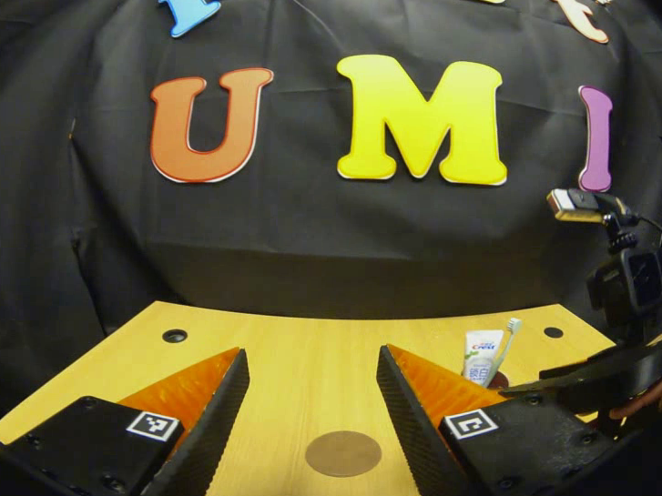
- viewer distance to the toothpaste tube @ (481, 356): 25.5 centimeters.
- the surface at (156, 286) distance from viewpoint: 60.6 centimeters.
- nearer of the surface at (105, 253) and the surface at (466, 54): The surface at (466, 54).
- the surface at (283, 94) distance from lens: 50.0 centimeters.
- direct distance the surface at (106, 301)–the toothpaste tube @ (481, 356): 84.4 centimeters.
